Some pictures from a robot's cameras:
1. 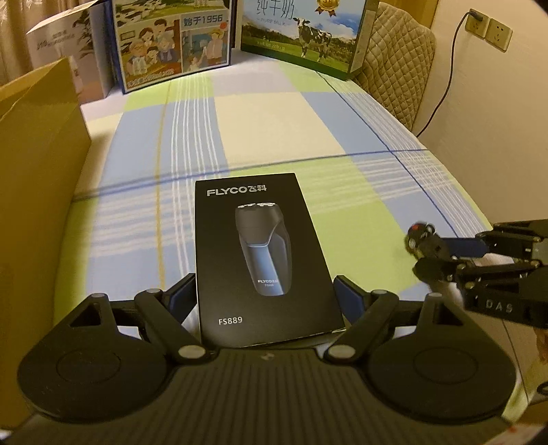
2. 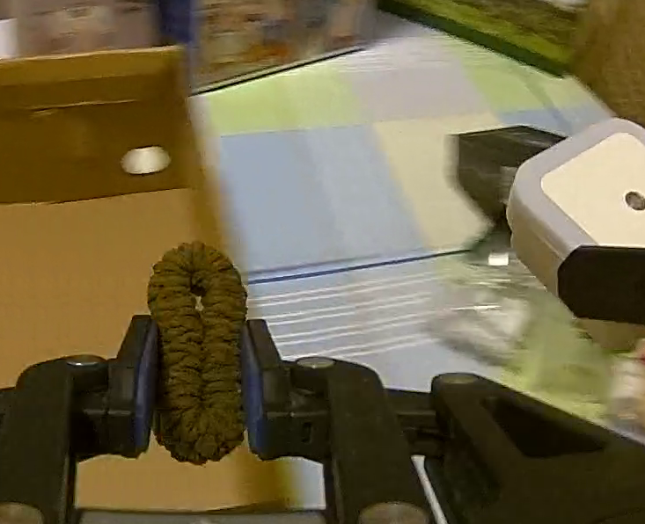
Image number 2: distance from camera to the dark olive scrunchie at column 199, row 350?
Roughly 131 mm
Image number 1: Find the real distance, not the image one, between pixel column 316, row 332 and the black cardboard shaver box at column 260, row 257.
Roughly 53 mm
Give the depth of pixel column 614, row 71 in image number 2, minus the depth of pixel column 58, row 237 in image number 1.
786 mm
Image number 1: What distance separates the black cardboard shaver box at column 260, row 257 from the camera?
Roughly 146 mm
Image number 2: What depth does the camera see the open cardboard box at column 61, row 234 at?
Roughly 460 mm
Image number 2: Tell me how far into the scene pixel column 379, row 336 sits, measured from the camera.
Roughly 438 mm
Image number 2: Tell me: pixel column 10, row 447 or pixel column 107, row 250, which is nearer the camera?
Pixel column 10, row 447
